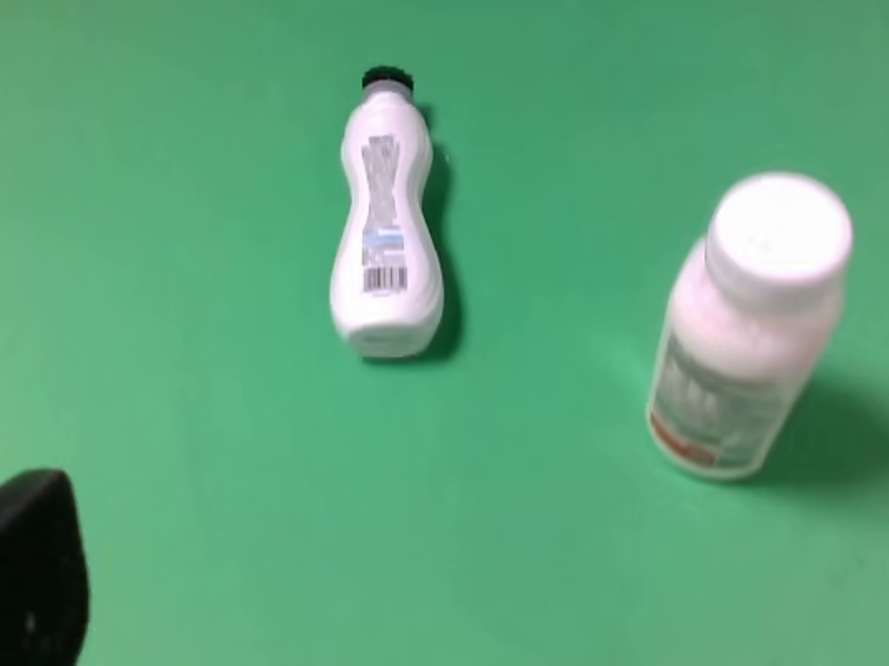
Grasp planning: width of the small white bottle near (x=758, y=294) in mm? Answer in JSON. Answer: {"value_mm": 43}
